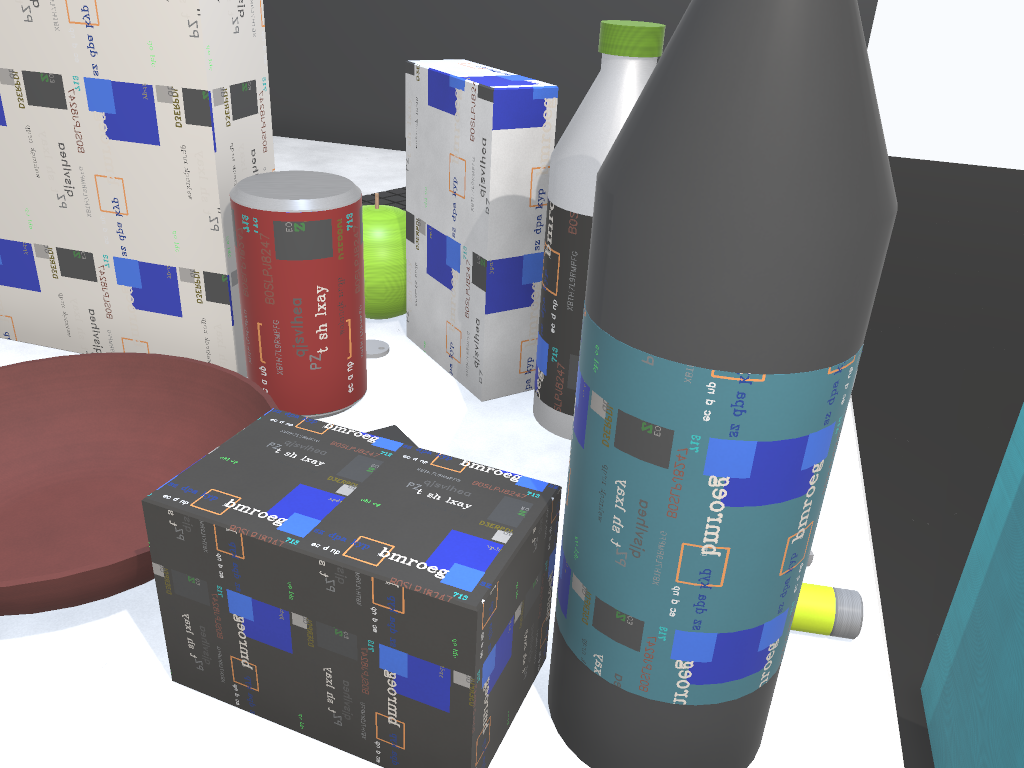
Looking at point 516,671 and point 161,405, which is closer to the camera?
point 516,671

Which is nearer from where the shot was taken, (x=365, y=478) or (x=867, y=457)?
(x=365, y=478)

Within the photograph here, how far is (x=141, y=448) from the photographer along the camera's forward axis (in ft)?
1.397

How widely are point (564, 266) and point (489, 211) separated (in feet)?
0.172

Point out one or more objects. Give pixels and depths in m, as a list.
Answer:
- can (302, 288): 0.440 m

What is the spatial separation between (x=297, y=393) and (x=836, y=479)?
28.5 cm

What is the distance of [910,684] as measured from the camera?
4.034ft

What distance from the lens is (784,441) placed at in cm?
22.1

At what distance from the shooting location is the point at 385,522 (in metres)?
0.269

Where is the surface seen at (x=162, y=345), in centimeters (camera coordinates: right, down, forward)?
(-20.5, -2.3, 51.4)

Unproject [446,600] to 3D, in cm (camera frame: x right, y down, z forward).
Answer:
(-1.8, 5.9, 24.0)

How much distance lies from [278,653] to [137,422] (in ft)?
0.657

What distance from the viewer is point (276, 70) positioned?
3.517ft

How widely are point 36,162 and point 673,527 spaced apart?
42.6cm

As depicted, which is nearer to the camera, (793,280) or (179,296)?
(793,280)

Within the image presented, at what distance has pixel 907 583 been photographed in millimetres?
1428

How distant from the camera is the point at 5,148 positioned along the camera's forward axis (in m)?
0.486

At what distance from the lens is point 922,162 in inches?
173.06
